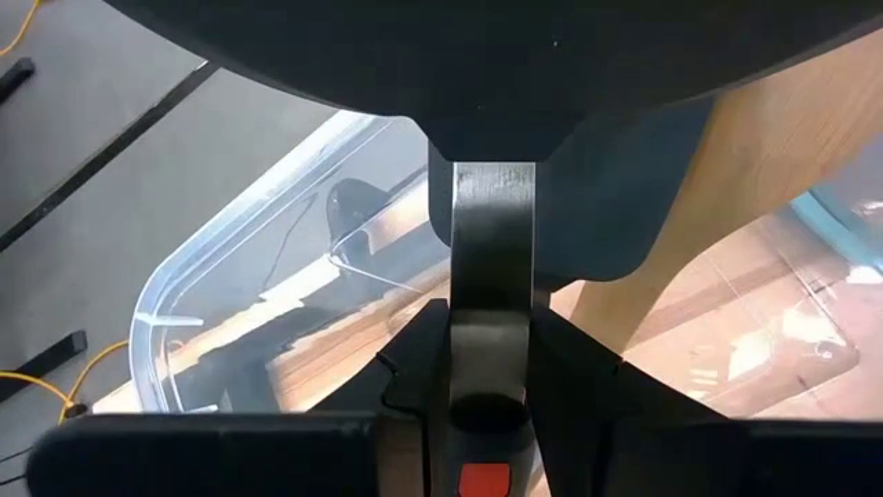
| the wooden spatula z distance from camera | 0.10 meters |
| depth to the grey metal shaft at (491,236) | 0.09 meters |
